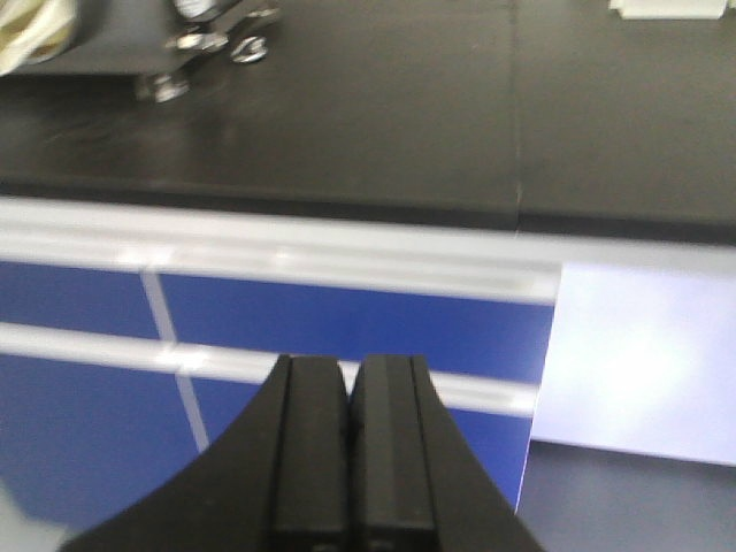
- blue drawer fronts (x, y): [288, 315]
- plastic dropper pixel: not in frame
